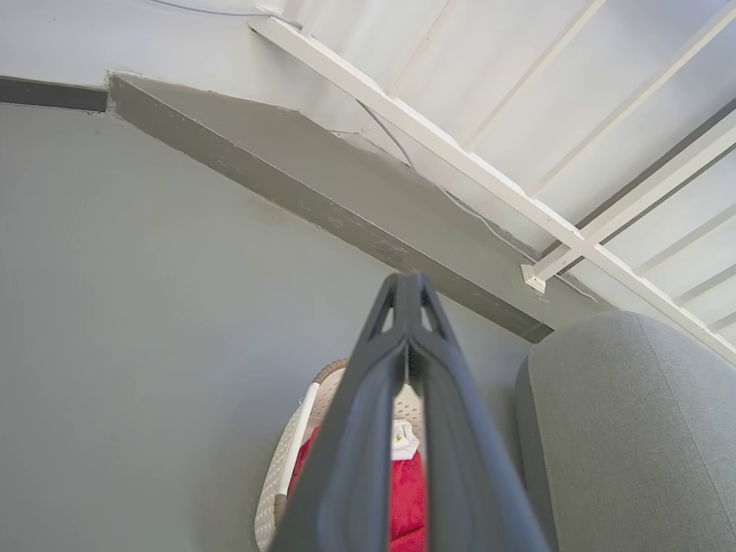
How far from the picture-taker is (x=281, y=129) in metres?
0.792

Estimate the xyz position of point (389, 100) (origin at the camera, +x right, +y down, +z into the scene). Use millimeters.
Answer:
(41, -344, 719)

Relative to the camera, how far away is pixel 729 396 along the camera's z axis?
512mm

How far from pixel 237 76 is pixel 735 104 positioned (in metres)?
1.121

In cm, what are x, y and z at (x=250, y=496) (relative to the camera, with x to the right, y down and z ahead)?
(-13.9, 26.1, 45.5)

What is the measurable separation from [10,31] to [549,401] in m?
0.981

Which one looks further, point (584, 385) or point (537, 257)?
point (537, 257)

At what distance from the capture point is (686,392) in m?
0.490

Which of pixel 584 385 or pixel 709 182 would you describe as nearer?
pixel 584 385

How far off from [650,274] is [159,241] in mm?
1152

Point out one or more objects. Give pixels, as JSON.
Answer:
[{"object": "basket", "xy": [287, 468]}]

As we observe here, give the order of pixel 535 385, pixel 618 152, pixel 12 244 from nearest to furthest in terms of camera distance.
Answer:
pixel 12 244 < pixel 535 385 < pixel 618 152

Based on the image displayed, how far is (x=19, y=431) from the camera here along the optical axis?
38.3 centimetres

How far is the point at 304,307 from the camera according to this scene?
656mm

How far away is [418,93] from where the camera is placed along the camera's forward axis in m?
0.920

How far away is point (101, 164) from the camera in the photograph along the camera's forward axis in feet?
1.991

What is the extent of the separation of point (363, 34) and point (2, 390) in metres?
0.826

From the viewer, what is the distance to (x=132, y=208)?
0.593 meters
